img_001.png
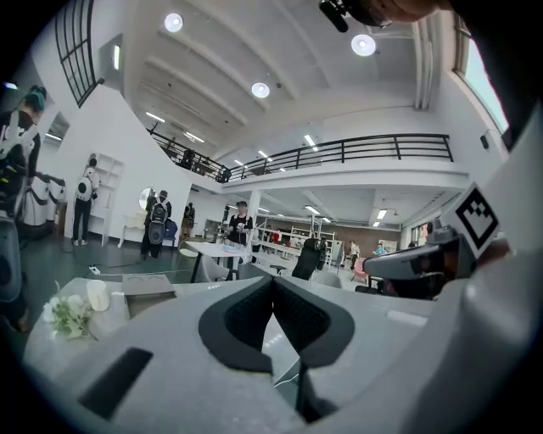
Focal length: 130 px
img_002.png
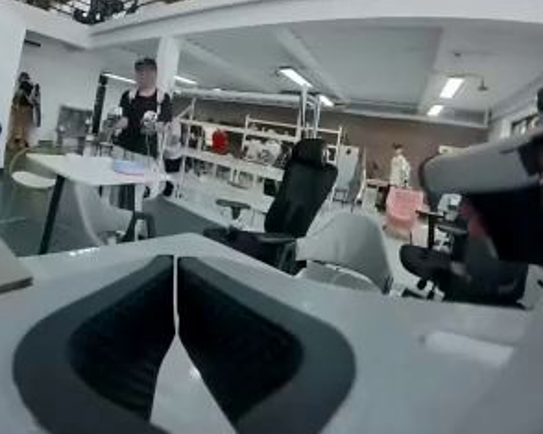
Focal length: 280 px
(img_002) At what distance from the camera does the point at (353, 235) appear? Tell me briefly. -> Around 159 centimetres.
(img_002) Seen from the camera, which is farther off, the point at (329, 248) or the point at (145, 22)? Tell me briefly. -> The point at (145, 22), it's more distant.
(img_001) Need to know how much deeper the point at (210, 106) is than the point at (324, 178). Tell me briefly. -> Looks like 190 centimetres.
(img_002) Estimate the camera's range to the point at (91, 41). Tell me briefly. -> Somewhere near 394 centimetres.
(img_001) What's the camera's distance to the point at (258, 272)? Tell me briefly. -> 342 centimetres.
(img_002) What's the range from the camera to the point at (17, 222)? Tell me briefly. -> Its depth is about 184 centimetres.
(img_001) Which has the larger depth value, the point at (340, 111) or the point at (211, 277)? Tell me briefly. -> Farther: the point at (340, 111)
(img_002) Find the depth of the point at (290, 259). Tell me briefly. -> The camera is 153 centimetres from the point at (290, 259).
